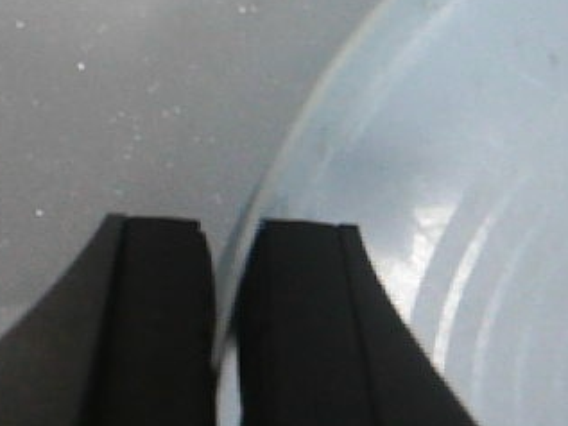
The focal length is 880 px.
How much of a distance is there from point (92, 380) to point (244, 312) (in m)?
0.03

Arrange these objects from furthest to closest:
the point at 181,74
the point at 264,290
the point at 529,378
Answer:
1. the point at 529,378
2. the point at 181,74
3. the point at 264,290

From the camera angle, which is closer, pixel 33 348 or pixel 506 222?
pixel 33 348

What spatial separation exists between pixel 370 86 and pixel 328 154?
0.01 m

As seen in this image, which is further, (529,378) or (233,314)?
(529,378)

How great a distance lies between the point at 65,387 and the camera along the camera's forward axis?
7.9 centimetres

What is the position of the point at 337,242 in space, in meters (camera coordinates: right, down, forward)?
(0.007, 0.004, 0.114)

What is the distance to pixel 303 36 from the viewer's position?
0.421 feet

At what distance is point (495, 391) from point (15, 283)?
7.7cm

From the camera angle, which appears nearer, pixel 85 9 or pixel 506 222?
pixel 85 9

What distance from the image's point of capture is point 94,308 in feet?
0.30

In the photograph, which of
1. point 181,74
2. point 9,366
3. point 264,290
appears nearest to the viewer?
point 9,366

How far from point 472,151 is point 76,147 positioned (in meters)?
0.06

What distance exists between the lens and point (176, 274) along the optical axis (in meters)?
0.10

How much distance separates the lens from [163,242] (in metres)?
0.11

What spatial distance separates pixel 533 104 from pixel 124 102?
0.208 ft

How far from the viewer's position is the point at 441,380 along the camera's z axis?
91mm

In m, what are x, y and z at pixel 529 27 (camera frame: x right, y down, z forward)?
(0.038, -0.029, 0.136)

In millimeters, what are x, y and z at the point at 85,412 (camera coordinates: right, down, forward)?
(-17, 17, 77)

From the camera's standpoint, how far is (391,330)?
3.84 inches

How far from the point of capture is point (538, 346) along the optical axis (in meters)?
0.15

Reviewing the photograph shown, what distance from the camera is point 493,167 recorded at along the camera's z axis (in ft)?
0.46

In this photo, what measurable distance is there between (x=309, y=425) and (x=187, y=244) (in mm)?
34
